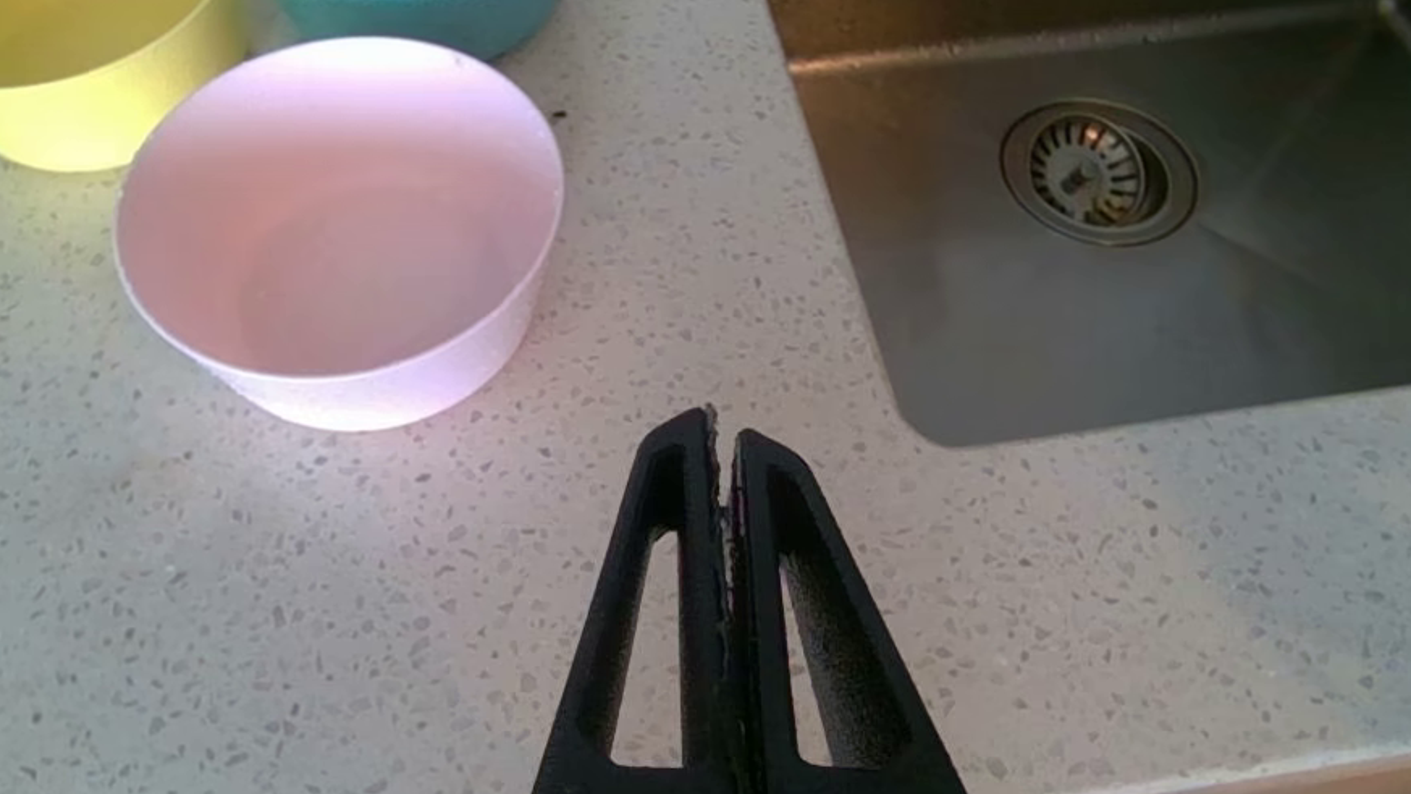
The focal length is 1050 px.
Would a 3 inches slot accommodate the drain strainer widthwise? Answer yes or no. no
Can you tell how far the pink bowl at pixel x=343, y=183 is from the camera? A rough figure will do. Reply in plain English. Relative to the camera, the pink bowl at pixel x=343, y=183 sits at a depth of 13 inches.
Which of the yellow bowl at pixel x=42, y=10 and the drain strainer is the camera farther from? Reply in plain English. Given the yellow bowl at pixel x=42, y=10 and the drain strainer, the farther one from the lens is the drain strainer.
